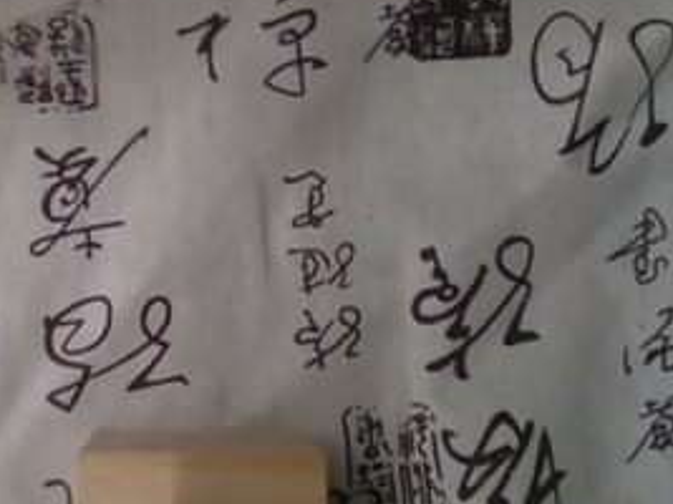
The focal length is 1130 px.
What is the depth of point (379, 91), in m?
0.336
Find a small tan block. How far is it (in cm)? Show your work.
Position in the image: (228, 485)
Edge pixels: (76, 498), (326, 498)
Size in the image = 326 - 76 = 250 px
True size ≈ 6.0 cm
Depth = focal length · true size / size in the image = 1130 · 6.0 / 250 = 27.1 cm
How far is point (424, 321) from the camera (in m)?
0.325
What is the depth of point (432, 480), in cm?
32.2
